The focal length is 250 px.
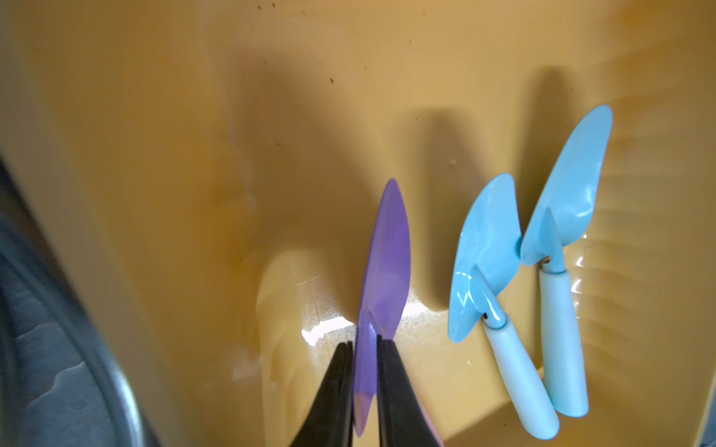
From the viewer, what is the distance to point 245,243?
0.110 metres

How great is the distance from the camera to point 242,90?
0.317 ft

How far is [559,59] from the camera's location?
0.467 feet

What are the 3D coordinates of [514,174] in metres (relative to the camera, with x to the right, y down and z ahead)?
(0.092, -0.024, 0.150)

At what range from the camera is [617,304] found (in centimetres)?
17.9

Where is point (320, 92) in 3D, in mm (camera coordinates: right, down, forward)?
(-18, -50, 106)

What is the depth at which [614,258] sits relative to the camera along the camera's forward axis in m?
0.173

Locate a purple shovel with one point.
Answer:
(386,252)

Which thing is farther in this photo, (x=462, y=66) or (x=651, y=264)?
(x=651, y=264)

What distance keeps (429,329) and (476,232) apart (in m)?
0.068

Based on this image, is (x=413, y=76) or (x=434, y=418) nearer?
(x=413, y=76)

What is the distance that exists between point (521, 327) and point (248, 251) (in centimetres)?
19.2

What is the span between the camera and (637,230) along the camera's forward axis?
15.9 centimetres

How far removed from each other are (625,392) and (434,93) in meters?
0.253

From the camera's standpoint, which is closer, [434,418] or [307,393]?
[307,393]

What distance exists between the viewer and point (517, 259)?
157 millimetres

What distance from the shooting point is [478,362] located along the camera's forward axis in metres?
0.176
